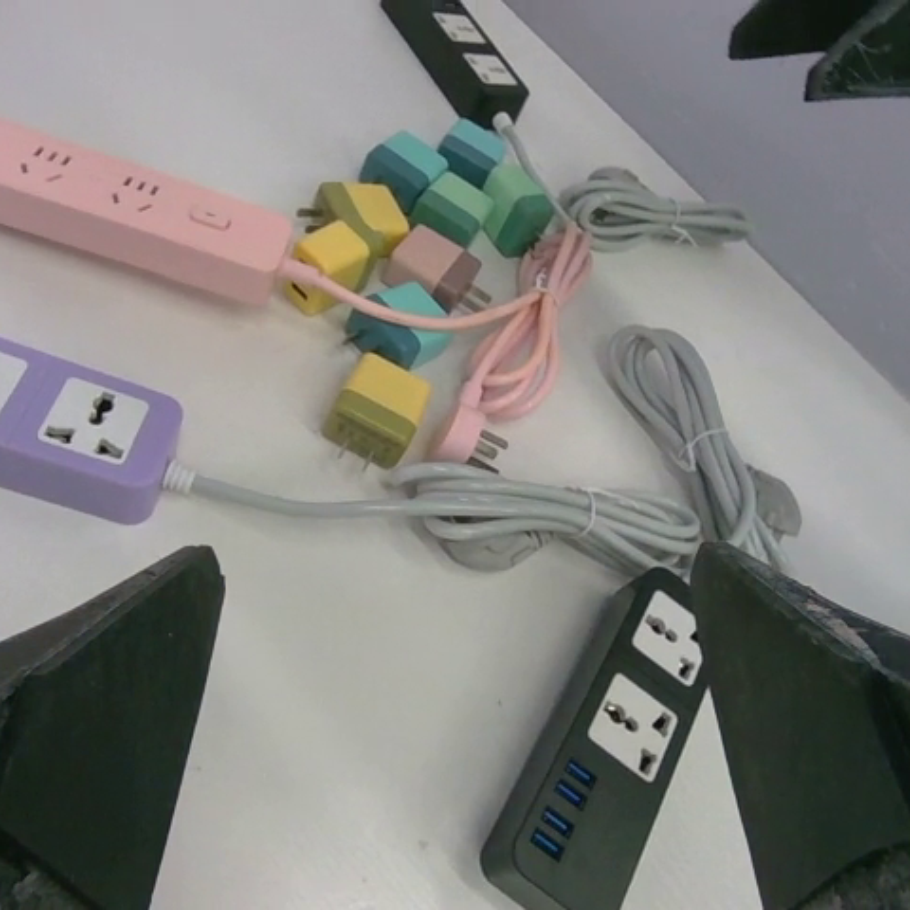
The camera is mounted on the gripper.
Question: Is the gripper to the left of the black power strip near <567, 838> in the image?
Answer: Yes.

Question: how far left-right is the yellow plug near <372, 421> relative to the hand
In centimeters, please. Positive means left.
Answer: 4.1

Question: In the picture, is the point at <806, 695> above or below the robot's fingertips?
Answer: Below.

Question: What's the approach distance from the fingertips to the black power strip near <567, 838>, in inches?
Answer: 0.2

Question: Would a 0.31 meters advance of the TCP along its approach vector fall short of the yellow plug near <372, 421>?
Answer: No.

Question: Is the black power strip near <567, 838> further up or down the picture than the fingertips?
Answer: Down.

